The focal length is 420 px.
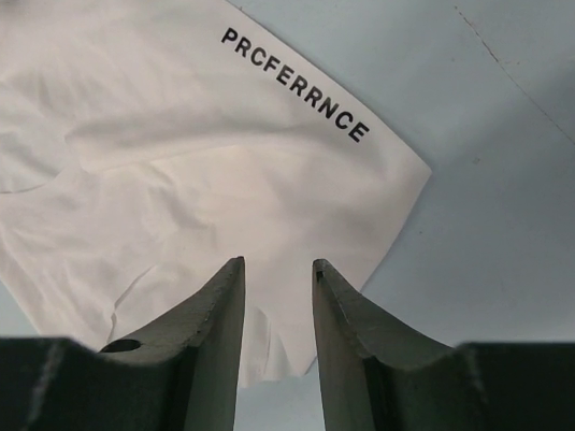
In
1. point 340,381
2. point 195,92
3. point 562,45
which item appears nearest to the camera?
point 340,381

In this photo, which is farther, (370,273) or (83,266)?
(83,266)

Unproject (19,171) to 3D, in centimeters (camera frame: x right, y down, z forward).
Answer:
(-16.5, -2.7, 25.4)

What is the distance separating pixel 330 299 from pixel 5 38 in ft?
0.83

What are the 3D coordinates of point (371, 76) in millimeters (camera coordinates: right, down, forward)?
(35, -59, 180)

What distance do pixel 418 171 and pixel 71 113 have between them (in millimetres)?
189

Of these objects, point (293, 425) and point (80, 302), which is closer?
point (293, 425)

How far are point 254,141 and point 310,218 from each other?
0.149 ft

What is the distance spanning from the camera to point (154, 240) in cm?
23.0

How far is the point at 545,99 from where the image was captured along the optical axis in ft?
0.53

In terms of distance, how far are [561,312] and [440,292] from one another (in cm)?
4.8

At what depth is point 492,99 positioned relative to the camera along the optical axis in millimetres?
167

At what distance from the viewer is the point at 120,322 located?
24.9 cm

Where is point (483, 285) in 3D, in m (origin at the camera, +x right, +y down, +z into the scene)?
(0.083, 0.030, 0.180)

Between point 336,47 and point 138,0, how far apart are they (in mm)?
105

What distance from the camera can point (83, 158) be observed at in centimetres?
23.6

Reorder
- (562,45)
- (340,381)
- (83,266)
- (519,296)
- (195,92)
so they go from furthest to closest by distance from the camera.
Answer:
(83,266), (195,92), (519,296), (562,45), (340,381)

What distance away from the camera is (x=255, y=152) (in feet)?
0.67

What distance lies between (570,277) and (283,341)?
0.13 m

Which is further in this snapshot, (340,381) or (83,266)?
(83,266)

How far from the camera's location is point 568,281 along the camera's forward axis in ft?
0.56

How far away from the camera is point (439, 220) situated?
181mm

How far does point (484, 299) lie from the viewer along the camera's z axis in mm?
181
